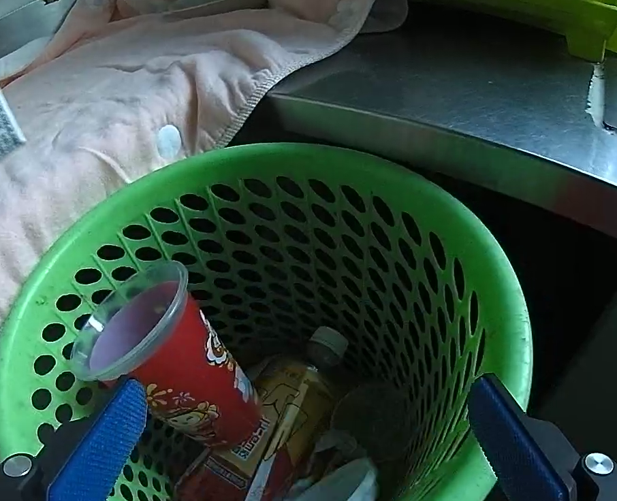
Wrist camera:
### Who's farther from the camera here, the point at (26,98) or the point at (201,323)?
the point at (26,98)

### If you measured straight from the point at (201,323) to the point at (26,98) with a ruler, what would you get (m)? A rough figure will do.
0.39 m

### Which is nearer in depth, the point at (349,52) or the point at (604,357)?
the point at (604,357)

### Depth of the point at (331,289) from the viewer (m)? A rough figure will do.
0.33 m

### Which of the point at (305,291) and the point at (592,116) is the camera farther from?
the point at (305,291)

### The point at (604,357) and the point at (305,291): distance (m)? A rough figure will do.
0.24 m

